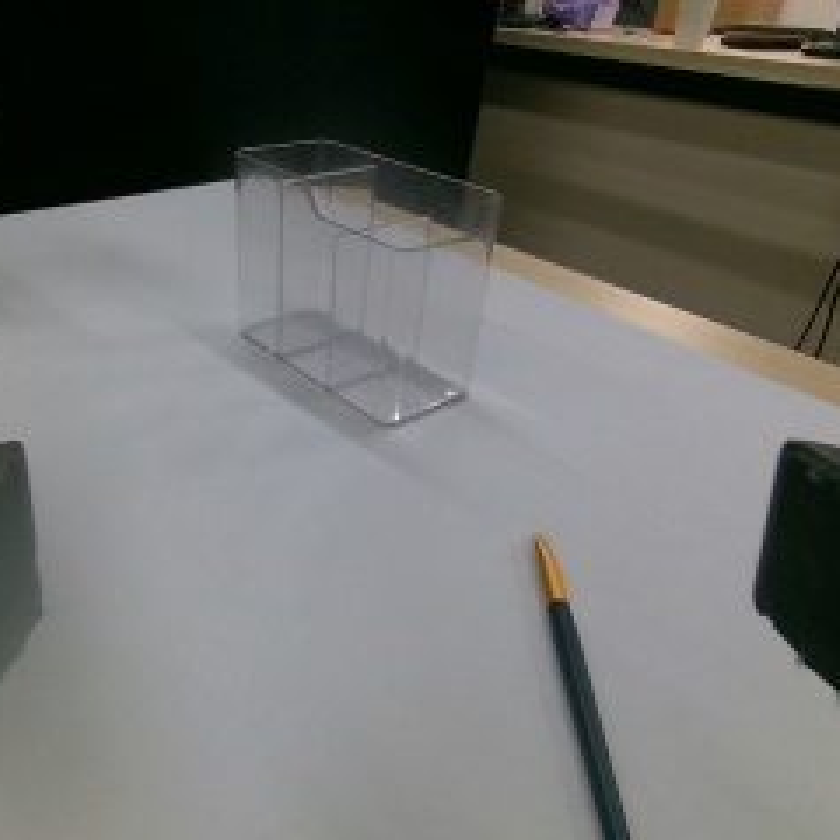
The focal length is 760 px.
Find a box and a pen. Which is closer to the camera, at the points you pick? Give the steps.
Box: pixel (369, 253), depth ≈ 31.8 cm
Pen: pixel (565, 628), depth ≈ 24.1 cm
Comparison: 24.1 < 31.8
Closer to the camera: pen
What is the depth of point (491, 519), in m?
0.296
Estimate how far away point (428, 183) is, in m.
0.359
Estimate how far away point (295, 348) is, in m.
0.385
